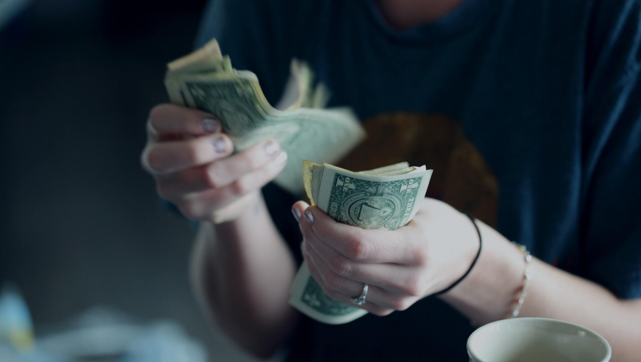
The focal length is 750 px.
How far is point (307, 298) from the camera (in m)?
0.58
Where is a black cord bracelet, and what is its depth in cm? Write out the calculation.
Location: (472, 262)
Endpoints: (444, 293), (475, 219)
Size in the image = sqrt((475 - 444)^2 + (293 - 219)^2) = 80 px
Physical size ≈ 5.9 cm
Depth = focal length * physical size / size in the image = 750 * 5.9 / 80 = 55.3 cm
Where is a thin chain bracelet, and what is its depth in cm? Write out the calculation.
Location: (525, 281)
Endpoints: (517, 316), (524, 245)
Size in the image = sqrt((524 - 517)^2 + (316 - 245)^2) = 71 px
Physical size ≈ 5.2 cm
Depth = focal length * physical size / size in the image = 750 * 5.2 / 71 = 54.9 cm
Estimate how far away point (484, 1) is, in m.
0.70
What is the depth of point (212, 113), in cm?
57.4
